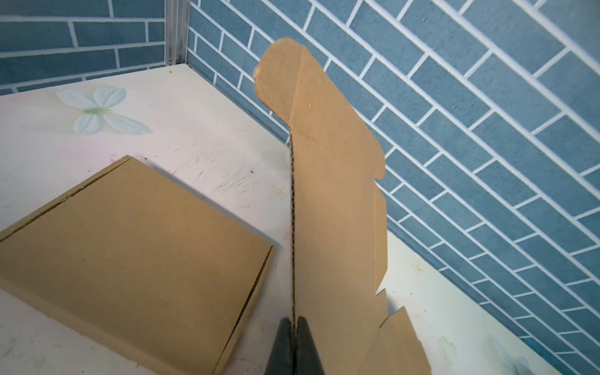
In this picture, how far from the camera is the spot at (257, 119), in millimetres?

509 millimetres or so.

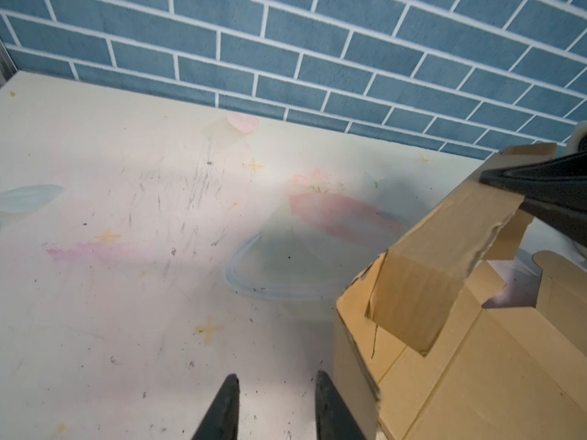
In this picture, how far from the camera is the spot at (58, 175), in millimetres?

265 millimetres or so.

